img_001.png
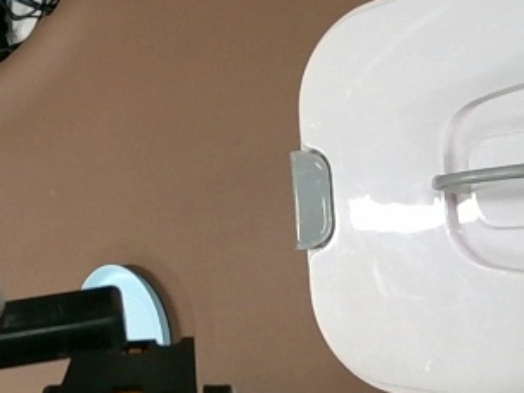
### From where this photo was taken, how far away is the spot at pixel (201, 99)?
approx. 73.4 cm

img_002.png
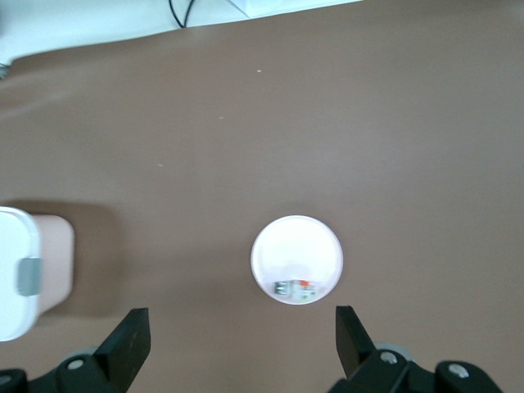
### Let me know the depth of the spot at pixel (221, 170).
approx. 68.2 cm

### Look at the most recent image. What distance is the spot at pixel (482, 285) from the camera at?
approx. 64.3 cm

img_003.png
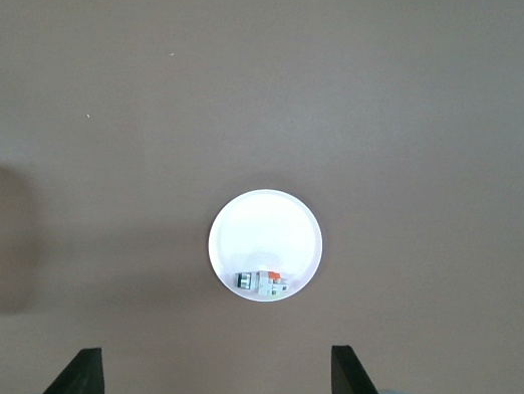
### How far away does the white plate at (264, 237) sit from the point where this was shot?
approx. 64.3 cm

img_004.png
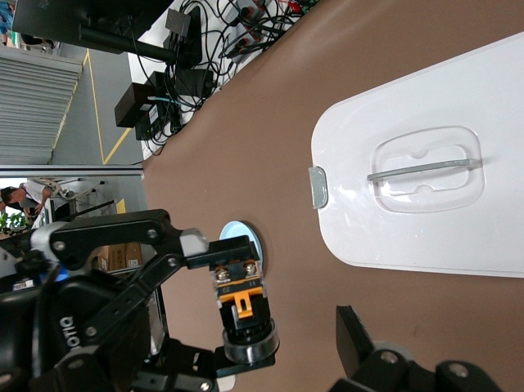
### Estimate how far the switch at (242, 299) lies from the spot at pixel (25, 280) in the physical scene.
approx. 24.9 cm

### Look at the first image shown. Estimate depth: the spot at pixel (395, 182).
approx. 40.9 cm

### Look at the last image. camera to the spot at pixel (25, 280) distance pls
approx. 30.7 cm

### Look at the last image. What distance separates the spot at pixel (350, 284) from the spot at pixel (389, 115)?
approx. 36.3 cm

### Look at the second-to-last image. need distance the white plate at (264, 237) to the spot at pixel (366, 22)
approx. 37.7 cm

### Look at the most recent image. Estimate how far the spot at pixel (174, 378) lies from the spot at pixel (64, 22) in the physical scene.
approx. 105.1 cm

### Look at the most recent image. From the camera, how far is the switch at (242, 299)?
approx. 19.5 cm

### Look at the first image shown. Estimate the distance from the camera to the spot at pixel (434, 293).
approx. 39.4 cm

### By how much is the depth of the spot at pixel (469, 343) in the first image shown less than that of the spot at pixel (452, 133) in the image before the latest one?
26.3 cm

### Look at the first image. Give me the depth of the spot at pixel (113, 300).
approx. 16.7 cm

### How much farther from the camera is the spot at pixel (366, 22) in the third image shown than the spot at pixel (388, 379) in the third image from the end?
53.3 cm

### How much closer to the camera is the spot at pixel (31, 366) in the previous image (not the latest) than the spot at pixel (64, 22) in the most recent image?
24.6 cm

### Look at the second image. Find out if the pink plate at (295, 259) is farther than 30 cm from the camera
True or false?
true

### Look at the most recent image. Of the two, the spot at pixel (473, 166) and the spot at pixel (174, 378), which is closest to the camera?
the spot at pixel (174, 378)

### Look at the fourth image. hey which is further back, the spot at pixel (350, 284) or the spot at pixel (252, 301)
the spot at pixel (350, 284)

